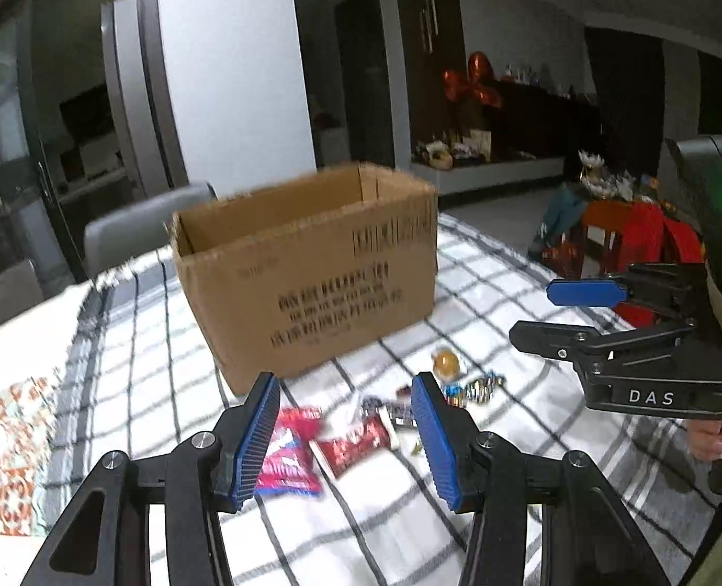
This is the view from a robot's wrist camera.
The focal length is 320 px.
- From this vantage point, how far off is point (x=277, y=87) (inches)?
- Its depth is about 46.1 in.
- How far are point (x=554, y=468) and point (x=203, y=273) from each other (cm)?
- I get 22.7 cm.
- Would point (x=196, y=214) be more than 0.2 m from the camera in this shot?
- Yes.
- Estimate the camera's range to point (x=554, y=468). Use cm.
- Point (x=554, y=468) sits about 6.6 cm away.
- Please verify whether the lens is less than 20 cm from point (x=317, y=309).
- No.
